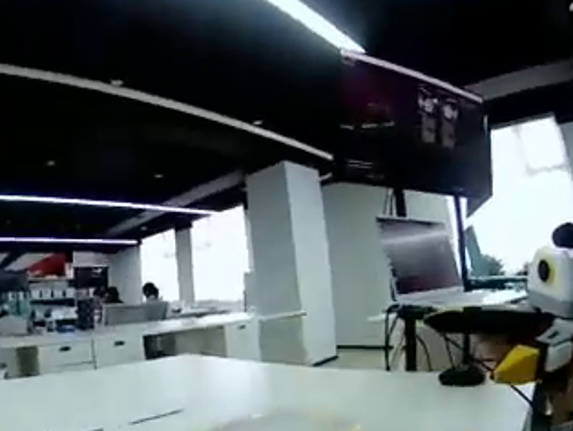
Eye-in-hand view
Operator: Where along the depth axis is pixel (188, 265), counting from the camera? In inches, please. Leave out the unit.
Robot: 232.9
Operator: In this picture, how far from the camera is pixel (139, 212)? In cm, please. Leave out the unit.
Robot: 580.0
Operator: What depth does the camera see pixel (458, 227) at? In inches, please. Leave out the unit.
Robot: 66.7
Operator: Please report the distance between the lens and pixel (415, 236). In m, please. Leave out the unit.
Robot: 1.100
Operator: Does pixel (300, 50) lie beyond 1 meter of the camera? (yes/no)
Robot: Yes.
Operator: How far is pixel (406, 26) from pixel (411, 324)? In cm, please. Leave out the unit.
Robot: 260.2
